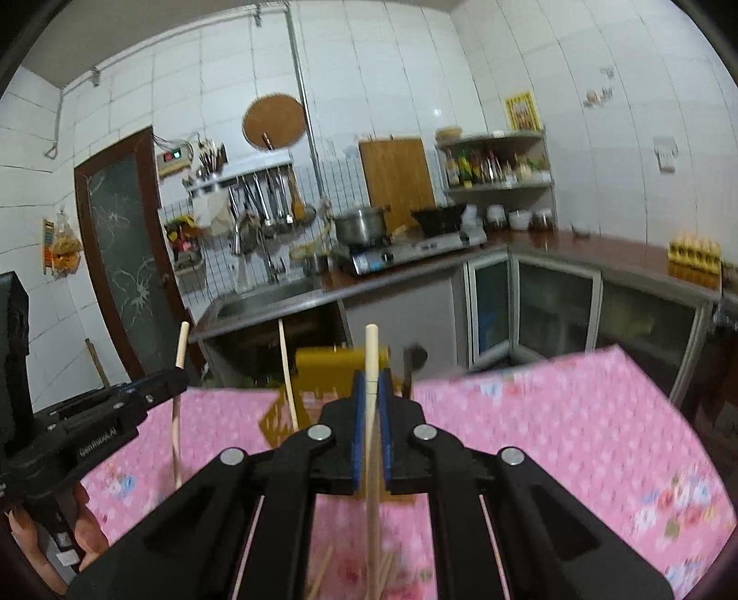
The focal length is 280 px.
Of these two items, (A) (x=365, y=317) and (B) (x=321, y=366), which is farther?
(A) (x=365, y=317)

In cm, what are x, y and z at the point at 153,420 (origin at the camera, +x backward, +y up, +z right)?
(-43.6, -24.9, -46.0)

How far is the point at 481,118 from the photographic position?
5.585ft

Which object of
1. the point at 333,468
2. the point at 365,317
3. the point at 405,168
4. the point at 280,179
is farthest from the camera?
the point at 405,168

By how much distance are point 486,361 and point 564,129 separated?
4.858ft

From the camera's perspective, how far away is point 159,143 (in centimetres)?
107.5

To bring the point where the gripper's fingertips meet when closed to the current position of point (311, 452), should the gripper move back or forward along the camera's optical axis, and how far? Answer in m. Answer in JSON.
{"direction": "back", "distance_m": 0.059}

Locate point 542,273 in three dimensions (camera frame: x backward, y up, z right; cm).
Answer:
(-116.4, 13.9, 81.9)

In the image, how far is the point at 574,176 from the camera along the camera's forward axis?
4.058 feet

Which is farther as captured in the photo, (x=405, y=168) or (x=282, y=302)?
(x=405, y=168)

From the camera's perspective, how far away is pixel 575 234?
1.283 meters

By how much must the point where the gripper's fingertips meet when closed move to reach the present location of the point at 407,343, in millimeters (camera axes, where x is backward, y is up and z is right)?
(-1192, -153, 177)

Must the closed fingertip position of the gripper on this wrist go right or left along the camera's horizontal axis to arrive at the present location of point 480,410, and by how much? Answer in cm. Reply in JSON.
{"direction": "right", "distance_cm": 16.2}

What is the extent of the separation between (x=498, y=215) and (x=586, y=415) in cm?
168.4

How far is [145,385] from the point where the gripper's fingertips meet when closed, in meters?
0.144

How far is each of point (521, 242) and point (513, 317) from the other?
0.408 metres

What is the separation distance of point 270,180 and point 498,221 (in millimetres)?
1438

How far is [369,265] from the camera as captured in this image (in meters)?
1.152

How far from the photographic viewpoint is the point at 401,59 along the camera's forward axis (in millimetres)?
1395

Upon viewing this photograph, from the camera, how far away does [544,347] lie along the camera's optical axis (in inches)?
50.68

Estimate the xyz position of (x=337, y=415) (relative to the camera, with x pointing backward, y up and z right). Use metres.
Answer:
(-0.090, -0.038, -0.011)

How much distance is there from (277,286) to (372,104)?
123.8cm

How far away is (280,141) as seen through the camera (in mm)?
1322

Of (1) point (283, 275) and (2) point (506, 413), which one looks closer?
(2) point (506, 413)

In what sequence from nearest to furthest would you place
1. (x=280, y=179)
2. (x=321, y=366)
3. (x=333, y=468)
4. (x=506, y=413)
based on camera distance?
(x=333, y=468), (x=321, y=366), (x=506, y=413), (x=280, y=179)

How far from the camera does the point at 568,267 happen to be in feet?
3.227

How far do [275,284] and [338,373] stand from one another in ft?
4.007
